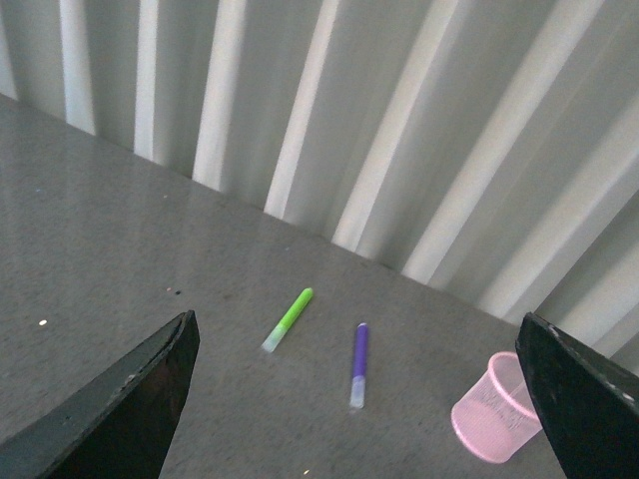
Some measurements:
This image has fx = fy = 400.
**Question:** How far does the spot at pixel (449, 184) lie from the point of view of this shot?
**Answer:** 64.9 centimetres

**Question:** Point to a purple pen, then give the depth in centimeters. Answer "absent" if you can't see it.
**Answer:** (358, 364), 50.7 centimetres

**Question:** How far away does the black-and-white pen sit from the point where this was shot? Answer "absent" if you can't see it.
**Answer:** absent

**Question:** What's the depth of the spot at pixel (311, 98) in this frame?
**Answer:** 60.9 centimetres

